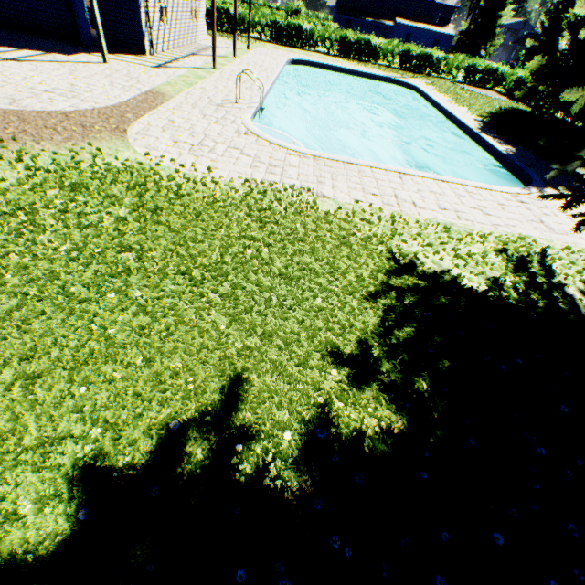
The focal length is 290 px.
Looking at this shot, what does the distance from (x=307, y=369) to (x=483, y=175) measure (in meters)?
13.6

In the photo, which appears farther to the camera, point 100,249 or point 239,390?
point 100,249

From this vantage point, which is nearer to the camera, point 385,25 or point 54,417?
point 54,417

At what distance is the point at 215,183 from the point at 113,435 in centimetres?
486

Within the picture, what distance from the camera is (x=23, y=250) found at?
12.6ft

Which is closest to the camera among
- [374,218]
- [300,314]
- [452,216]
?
[300,314]

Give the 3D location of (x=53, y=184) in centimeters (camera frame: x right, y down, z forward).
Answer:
(-414, -188, 507)

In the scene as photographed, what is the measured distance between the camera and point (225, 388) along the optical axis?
9.57ft

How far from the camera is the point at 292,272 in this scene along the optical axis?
14.3 ft

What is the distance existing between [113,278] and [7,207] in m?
2.35

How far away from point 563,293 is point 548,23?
3067 inches

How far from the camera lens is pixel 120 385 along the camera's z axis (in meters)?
2.75

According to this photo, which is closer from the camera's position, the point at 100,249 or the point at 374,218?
the point at 100,249

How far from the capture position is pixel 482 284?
4988 mm

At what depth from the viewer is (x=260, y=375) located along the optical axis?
3.08m

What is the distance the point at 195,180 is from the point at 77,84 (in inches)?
284

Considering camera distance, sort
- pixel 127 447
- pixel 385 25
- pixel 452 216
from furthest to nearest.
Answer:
pixel 385 25, pixel 452 216, pixel 127 447

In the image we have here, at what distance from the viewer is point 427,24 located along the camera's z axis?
167ft

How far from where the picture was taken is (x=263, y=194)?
592 centimetres

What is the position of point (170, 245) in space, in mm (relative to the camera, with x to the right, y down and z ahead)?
(-1770, -683, 4242)

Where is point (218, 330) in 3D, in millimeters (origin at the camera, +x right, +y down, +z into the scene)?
(-858, 443, 3412)

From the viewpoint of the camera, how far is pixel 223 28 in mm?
27016

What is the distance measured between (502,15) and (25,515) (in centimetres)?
6918
